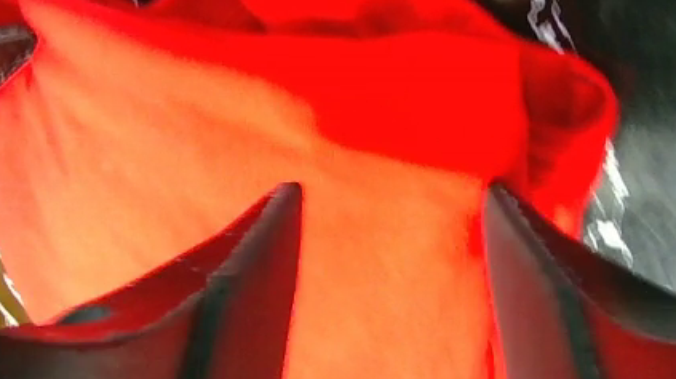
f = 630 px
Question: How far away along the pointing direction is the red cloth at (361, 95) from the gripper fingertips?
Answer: 2.4 centimeters more.

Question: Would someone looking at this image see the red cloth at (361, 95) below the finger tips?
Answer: No.

